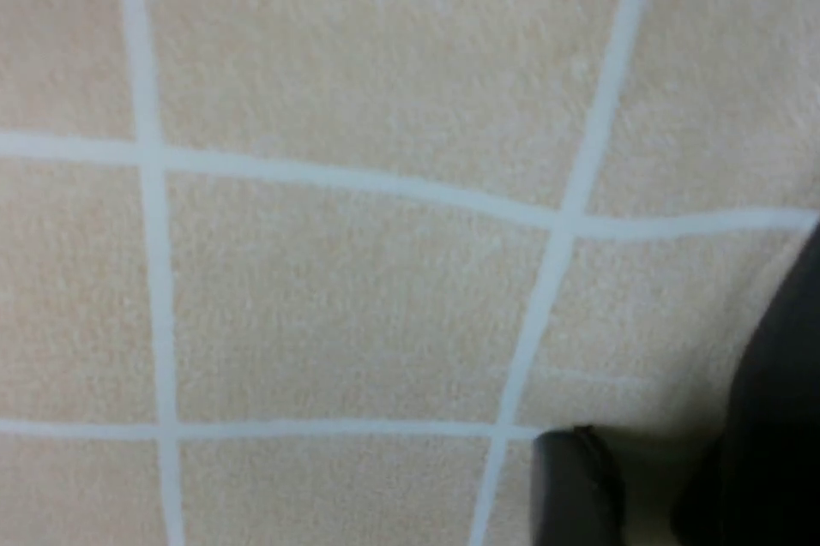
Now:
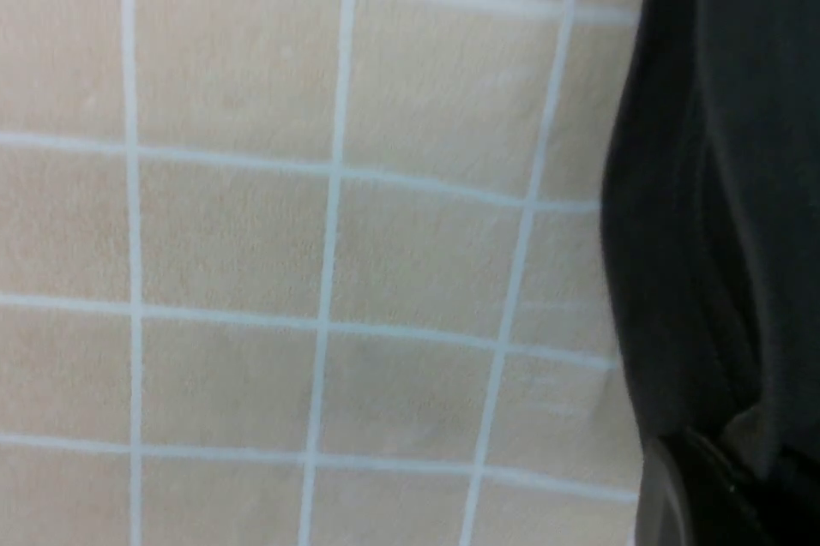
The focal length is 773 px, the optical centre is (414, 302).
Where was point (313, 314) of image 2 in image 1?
[138, 404]
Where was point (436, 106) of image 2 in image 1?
[353, 17]
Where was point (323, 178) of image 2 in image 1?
[115, 170]
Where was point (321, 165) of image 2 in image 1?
[104, 144]
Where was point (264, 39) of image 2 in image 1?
out of view
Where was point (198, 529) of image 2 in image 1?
out of view
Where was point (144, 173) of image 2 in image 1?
out of view
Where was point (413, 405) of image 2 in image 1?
[335, 526]
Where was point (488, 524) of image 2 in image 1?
out of view
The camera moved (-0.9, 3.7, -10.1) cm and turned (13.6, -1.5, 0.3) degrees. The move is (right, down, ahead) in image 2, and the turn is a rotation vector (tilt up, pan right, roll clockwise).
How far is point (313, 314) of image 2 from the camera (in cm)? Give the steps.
Same point in image 1: (138, 404)
Lens distortion: small
Without the rotation = (138, 404) rotated by (-13.6, 1.5, -0.3) degrees = (145, 600)
Disparity in y = 600 - 314 = 286 px
Pixels from centre = 600 - 302 = 298 px
Depth = (focal length * move down - pixels from centre * move ahead) / disparity = (773 * 3.7 - 298 * (-10.1)) / 286 = (2860.1 - (-3009.8)) / 286 = 5869.9 / 286 = 20.5 cm
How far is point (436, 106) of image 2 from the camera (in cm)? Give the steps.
Same point in image 1: (353, 17)
Lens distortion: small
Without the rotation = (353, 17) rotated by (-13.6, 1.5, -0.3) degrees = (375, 213)
Disparity in y = 213 - 106 = 107 px
Pixels from centre = 213 - 302 = -89 px
Depth = (focal length * move down - pixels from centre * move ahead) / disparity = (773 * 3.7 - (-89) * (-10.1)) / 107 = (2860.1 - 898.9) / 107 = 1961.2 / 107 = 18.3 cm
